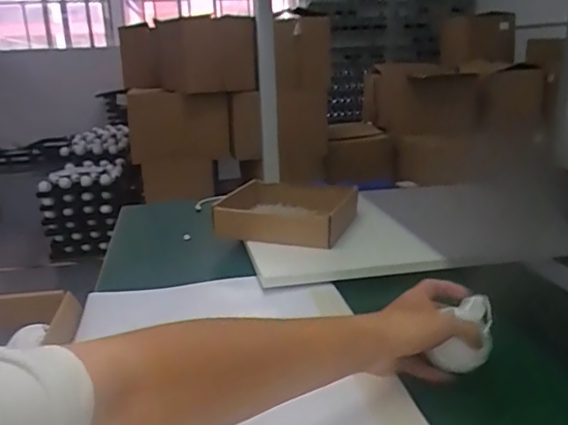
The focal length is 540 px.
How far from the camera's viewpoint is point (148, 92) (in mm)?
2674

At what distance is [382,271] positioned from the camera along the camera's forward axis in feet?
2.513

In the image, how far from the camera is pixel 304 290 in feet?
2.430

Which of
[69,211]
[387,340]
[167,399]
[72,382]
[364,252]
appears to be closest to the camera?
[72,382]

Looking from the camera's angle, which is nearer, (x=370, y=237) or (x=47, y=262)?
(x=370, y=237)

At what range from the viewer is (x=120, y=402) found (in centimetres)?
33.5

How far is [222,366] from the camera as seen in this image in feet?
1.225

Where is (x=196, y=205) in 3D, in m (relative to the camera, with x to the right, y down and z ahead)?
(-0.181, -0.015, 1.108)

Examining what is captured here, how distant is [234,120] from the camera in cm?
284.6

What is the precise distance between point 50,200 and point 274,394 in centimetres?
259.7

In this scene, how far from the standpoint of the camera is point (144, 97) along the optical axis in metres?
2.832

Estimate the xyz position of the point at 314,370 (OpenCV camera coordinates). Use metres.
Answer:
(0.024, 0.124, 0.419)

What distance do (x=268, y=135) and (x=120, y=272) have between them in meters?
0.437

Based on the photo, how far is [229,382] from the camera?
1.242 ft

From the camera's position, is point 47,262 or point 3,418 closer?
point 3,418

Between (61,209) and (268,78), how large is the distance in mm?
1988

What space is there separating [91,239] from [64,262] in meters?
0.174

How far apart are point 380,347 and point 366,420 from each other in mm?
79

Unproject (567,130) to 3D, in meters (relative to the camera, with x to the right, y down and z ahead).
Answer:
(0.613, -0.178, 1.159)

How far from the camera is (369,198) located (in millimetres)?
1045

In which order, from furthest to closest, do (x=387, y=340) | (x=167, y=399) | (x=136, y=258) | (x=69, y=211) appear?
(x=69, y=211) > (x=136, y=258) > (x=387, y=340) > (x=167, y=399)

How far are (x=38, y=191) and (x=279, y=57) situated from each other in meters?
1.379

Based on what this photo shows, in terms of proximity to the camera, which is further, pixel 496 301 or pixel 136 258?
pixel 136 258
